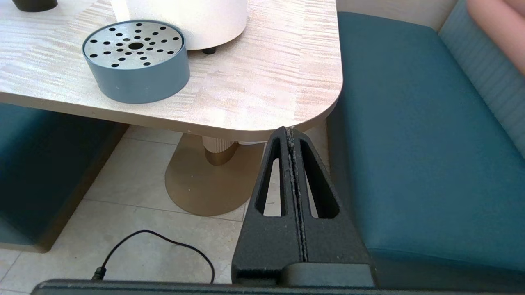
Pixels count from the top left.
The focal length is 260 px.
**Could you tell me the width of the drip tray?**
Roughly 111 mm

**Depth to the drip tray, please.**
Roughly 305 mm

